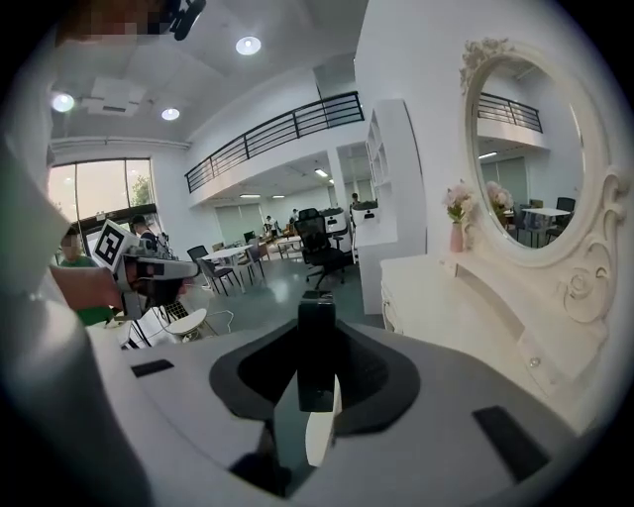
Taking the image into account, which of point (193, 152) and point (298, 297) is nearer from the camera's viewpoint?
point (298, 297)

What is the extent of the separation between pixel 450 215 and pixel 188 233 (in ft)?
23.033

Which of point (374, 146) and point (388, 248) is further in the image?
point (374, 146)

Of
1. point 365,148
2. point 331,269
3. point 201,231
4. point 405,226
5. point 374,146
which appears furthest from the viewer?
point 201,231

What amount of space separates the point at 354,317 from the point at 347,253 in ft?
4.667

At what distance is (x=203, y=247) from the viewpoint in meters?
3.500

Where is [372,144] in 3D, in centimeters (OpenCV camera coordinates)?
(69.4, -126.7, 153.0)

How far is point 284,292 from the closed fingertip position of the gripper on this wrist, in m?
2.417

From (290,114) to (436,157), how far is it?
408.4 centimetres

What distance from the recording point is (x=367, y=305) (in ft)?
4.735

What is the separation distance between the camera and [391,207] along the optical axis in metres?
1.683

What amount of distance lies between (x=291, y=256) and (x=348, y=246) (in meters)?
2.010

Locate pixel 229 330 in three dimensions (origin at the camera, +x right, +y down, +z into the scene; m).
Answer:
(-1.143, 1.086, 1.670)

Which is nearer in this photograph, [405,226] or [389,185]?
[405,226]

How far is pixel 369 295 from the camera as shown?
4.571 feet

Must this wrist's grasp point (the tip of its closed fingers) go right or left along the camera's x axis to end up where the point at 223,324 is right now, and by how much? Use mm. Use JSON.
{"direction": "left", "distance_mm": 1317}

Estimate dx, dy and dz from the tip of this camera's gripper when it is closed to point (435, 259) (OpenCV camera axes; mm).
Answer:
(668, 11, 588)

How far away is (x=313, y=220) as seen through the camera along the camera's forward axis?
2508 millimetres

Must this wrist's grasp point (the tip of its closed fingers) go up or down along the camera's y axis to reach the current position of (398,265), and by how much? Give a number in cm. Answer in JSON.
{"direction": "down", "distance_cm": 4.4}

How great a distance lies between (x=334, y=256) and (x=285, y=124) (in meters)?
3.741

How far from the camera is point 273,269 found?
3576mm

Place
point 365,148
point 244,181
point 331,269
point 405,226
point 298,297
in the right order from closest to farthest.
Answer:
point 405,226 < point 298,297 < point 331,269 < point 365,148 < point 244,181

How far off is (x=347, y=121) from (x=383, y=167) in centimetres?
285.7

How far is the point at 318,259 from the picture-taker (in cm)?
216.2

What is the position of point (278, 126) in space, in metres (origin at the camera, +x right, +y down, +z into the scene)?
(-0.991, -3.292, 3.298)

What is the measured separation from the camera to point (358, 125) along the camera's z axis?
274.3 centimetres

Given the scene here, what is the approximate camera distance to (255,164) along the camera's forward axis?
3.696m
